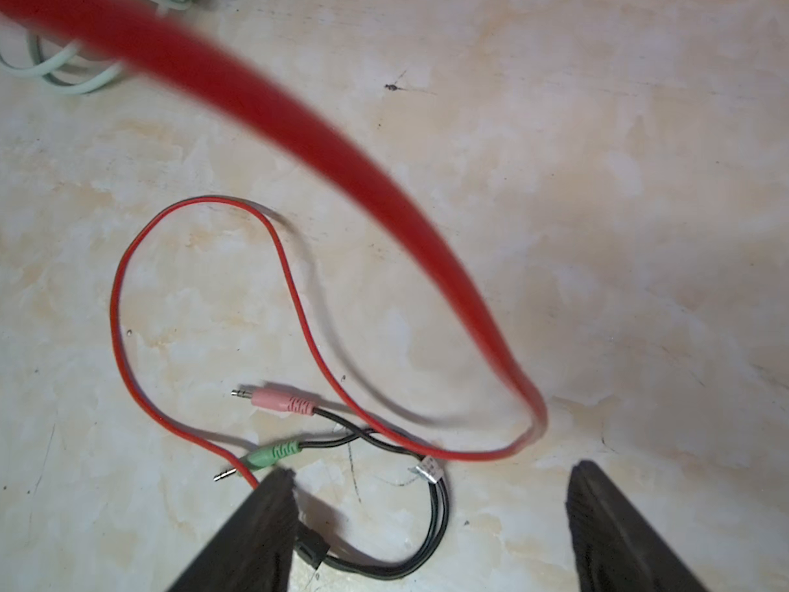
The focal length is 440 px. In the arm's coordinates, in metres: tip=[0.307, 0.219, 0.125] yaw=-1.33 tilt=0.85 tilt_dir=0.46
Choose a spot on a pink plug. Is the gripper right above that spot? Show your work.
Pink plug: pixel (273, 399)
Spot straight below the gripper: (484, 446)
Error right in the image: about -0.105 m
Error up in the image: about 0.021 m
Image right, in the arm's axes = (cos(yaw), sin(yaw)) = (cos(-1.33), sin(-1.33)) = (0.238, -0.971)
Image up, in the arm's axes = (-sin(yaw), cos(yaw)) = (0.971, 0.238)
Move = error right * image right + error up * image up = -0.105 * (0.238, -0.971) + 0.021 * (0.971, 0.238) = (-0.005, 0.107) m
Target = tip + move = (0.307, 0.219) + (-0.005, 0.107) = (0.302, 0.326) m
Length of the move = sqrt((-0.005)^2 + 0.107^2) = 0.107 m
Lined up (within 0.02 m)? 0.107 >= 0.02, so no
